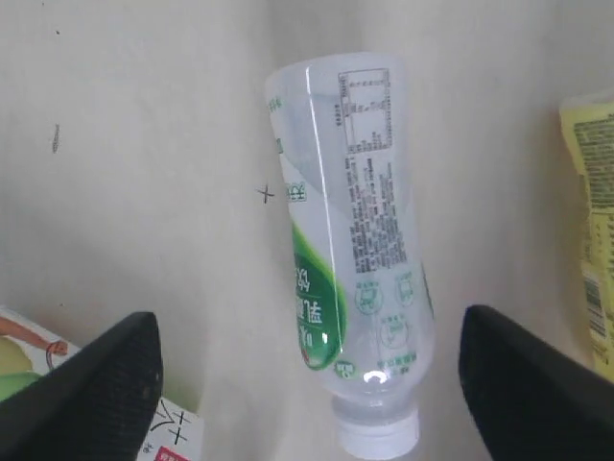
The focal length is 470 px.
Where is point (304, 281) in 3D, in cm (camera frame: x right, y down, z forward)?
(0.0, 2.9, 19.9)

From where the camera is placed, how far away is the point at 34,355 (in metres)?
0.204

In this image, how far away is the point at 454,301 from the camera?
273 mm

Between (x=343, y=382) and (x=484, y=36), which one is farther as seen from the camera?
(x=484, y=36)

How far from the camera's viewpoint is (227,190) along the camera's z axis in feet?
0.832

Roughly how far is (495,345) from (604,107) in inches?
6.90

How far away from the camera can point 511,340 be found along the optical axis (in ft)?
0.318

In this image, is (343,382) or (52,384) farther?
(343,382)

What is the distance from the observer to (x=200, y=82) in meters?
0.250

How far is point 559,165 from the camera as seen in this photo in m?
0.278

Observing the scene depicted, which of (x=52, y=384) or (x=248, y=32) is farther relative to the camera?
(x=248, y=32)

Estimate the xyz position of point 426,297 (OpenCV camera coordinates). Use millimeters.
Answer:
(52, 36, 203)

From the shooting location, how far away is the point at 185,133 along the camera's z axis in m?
0.250

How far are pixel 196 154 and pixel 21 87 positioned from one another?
0.090m

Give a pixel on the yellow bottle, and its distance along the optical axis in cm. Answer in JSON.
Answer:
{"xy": [597, 268], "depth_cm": 24.5}

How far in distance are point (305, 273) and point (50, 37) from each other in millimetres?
175

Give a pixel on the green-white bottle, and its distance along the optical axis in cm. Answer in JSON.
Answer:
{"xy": [351, 241], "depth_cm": 18.7}

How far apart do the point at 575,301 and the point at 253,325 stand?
0.190 metres

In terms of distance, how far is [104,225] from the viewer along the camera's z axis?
24.6 centimetres
